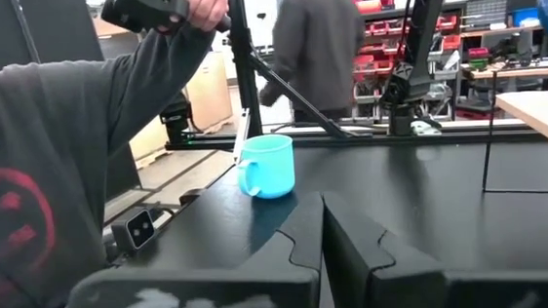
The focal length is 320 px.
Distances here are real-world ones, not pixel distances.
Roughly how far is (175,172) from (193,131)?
8.309 ft

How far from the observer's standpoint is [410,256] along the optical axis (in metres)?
0.061

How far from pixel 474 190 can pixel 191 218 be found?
0.444 m

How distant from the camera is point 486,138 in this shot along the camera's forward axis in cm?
64.5

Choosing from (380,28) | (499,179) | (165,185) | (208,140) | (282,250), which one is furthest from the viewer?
(165,185)

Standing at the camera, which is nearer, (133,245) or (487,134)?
(133,245)

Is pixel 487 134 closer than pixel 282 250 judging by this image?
No

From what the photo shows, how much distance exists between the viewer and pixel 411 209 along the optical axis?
0.448 meters

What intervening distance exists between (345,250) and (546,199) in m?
0.503

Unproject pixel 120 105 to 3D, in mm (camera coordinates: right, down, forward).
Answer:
(-237, -75, 497)

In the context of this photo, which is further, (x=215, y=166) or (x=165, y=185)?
(x=215, y=166)

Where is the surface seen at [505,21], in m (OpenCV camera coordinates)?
(2.755, -1.573, 3.574)

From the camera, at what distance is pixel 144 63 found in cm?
48.4

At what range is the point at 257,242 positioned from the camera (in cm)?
42.6

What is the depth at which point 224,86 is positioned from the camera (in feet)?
16.054

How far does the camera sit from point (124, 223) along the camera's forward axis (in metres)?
0.430

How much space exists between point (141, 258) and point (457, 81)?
252.6 centimetres

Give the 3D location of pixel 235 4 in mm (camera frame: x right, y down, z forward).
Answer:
(-88, -344, 723)

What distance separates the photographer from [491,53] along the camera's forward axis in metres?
2.345

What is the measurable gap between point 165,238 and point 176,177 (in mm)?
2784

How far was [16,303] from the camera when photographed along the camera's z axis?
40.0 centimetres

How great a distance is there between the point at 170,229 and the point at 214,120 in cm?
427.3

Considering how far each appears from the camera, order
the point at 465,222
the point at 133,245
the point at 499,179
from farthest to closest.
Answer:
the point at 499,179
the point at 133,245
the point at 465,222
